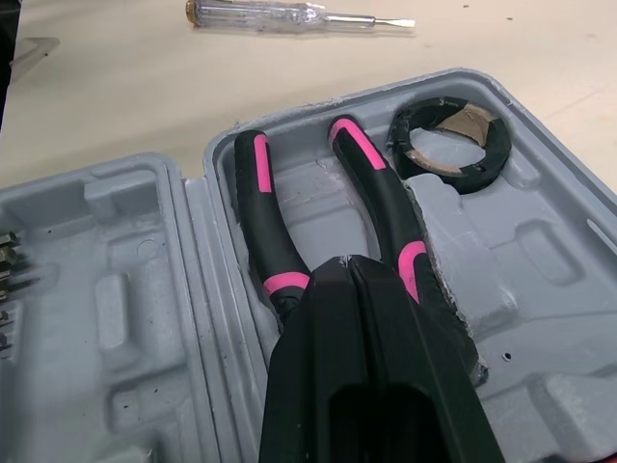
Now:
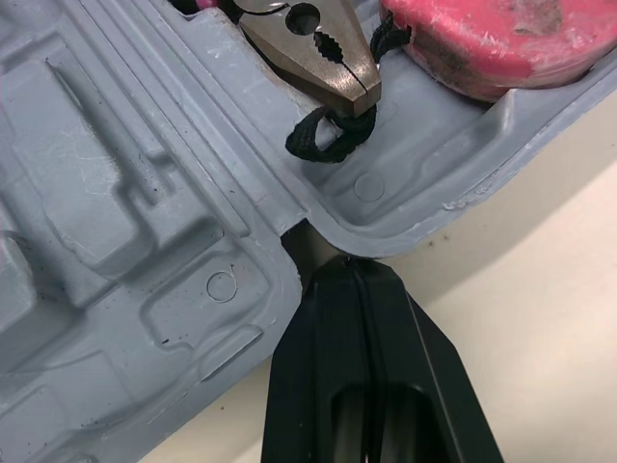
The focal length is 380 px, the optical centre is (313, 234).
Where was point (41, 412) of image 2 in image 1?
out of view
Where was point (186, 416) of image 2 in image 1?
out of view
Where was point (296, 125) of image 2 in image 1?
moved
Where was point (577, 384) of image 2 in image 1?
out of view
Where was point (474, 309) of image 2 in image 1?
out of view
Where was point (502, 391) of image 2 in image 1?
out of view
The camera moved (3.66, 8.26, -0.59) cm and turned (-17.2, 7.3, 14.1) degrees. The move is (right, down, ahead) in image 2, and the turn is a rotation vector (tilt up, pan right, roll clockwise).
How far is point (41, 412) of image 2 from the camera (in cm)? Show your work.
Match in image 1: out of view, so can't triangulate
Estimated depth ≈ 9.1 cm
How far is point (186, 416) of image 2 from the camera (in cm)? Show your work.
Match in image 1: out of view, so can't triangulate
Estimated depth ≈ 7.7 cm
